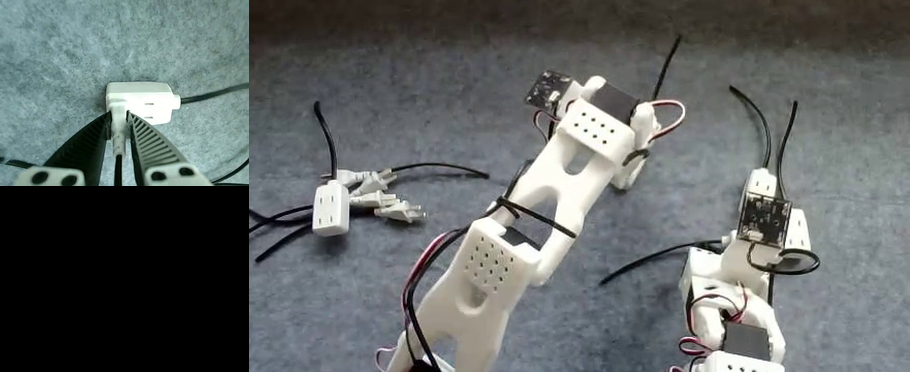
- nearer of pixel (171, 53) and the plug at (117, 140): plug at (117, 140)
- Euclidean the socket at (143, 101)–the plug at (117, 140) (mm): 34
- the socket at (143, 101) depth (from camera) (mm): 130
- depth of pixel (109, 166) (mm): 179
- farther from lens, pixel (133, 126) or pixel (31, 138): pixel (31, 138)
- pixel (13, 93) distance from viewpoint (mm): 127
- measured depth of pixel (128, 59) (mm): 133
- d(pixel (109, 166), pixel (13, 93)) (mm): 111
